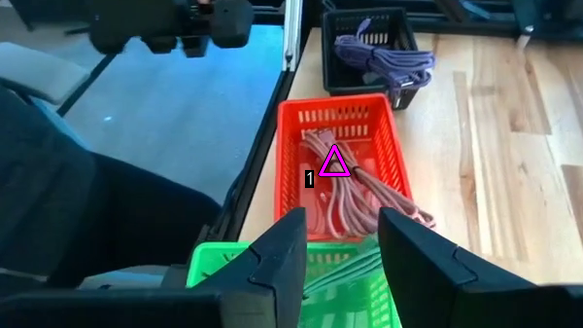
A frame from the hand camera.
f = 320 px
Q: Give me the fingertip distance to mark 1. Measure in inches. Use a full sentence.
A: The separation between the fingertips and mark 1 measures 7.5 inches.
